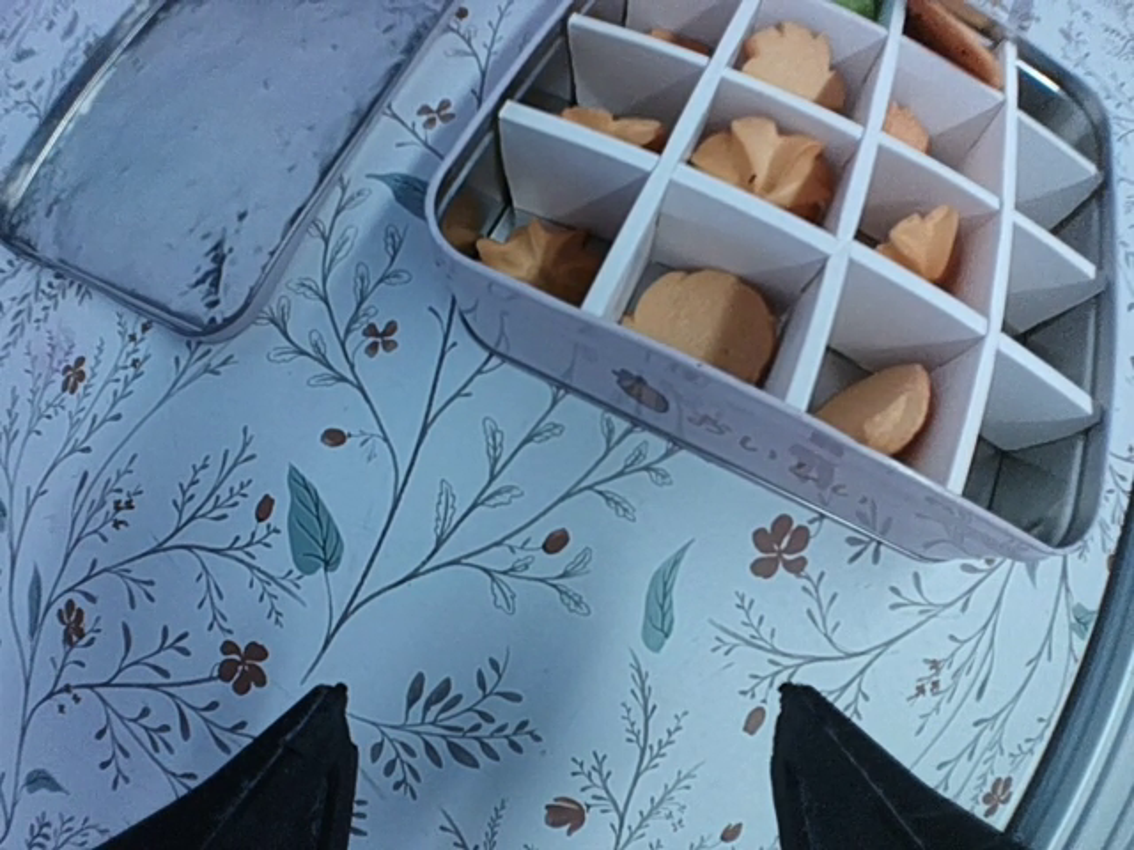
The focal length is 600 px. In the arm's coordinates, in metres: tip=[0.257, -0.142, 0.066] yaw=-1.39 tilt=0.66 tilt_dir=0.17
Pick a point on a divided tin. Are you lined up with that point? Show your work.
Divided tin: at (1001, 477)
Spot straight below the gripper: (563, 656)
Error right in the image ≈ 0.142 m
Error up in the image ≈ 0.045 m
Image right, in the arm's axes = (cos(yaw), sin(yaw)) = (cos(-1.39), sin(-1.39)) = (0.180, -0.984)
Image up, in the arm's axes = (-sin(yaw), cos(yaw)) = (0.984, 0.180)
Move = error right × image right + error up × image up = 0.142 × (0.180, -0.984) + 0.045 × (0.984, 0.180) = (0.070, -0.132) m
New position = tip + move = (0.257, -0.142) + (0.070, -0.132) = (0.327, -0.274) m
Distance to move = √(0.070² + (-0.132)²) = 0.149 m
Lined up (within 0.02 m)? 0.149 ≥ 0.02, so no
